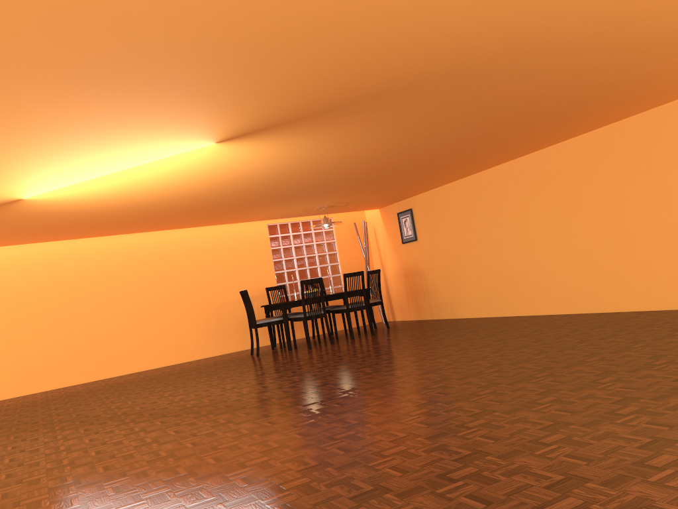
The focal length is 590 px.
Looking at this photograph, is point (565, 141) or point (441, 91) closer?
point (441, 91)

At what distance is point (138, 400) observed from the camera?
4.88 meters

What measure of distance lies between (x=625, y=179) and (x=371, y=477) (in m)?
4.32

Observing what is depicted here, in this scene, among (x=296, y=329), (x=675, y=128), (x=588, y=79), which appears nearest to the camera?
(x=588, y=79)

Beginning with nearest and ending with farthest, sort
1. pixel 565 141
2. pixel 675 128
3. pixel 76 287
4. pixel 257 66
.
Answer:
1. pixel 257 66
2. pixel 675 128
3. pixel 565 141
4. pixel 76 287

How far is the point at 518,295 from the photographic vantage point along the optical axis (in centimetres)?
660

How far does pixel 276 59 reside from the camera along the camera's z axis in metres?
2.63

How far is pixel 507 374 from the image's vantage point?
3.42m

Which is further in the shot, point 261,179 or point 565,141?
point 565,141

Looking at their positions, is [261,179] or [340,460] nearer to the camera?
[340,460]

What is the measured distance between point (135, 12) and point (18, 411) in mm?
4688

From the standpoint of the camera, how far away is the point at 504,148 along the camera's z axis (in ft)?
18.5

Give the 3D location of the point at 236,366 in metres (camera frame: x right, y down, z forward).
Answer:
(-1.09, 1.19, 6.22)

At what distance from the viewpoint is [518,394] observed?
2.89m

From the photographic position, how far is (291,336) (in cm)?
848

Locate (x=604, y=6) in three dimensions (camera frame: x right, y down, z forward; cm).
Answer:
(120, -111, 265)

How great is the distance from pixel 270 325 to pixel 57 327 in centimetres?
259

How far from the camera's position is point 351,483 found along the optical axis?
200 centimetres

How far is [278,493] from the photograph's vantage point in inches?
79.7

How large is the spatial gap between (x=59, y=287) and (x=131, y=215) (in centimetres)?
194

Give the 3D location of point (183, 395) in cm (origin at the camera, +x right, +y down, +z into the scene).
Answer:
(-125, 114, 472)

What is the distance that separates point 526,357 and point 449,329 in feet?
8.29

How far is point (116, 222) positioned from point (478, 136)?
382cm
